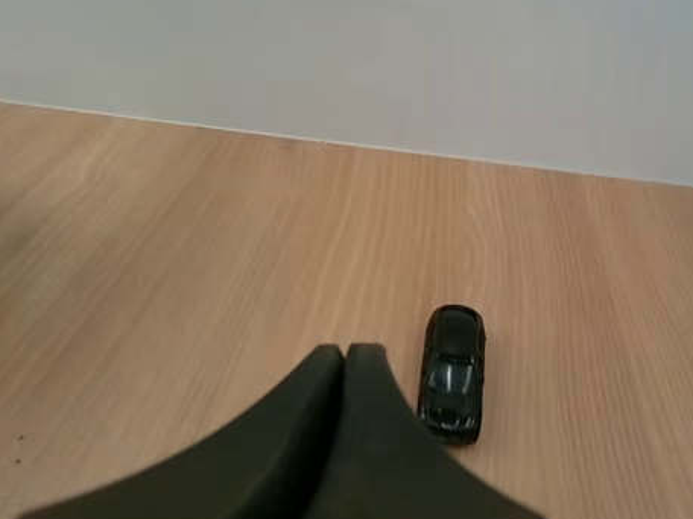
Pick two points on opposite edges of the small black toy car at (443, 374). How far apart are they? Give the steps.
Real size ~ 2.7 cm
Edges: (421, 373), (484, 377)
Size in the image = sqrt((484 - 421)**2 + (377 - 373)**2) = 63 px
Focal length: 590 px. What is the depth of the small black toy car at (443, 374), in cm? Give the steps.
Depth = focal length * real size / size in the image = 590 * 2.7 / 63 = 25.3 cm
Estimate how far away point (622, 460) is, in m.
0.247
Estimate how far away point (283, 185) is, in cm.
39.1
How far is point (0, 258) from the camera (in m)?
0.309
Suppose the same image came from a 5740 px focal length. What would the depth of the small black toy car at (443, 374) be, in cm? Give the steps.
Depth = focal length * real size / size in the image = 5740 * 2.7 / 63 = 246.0 cm
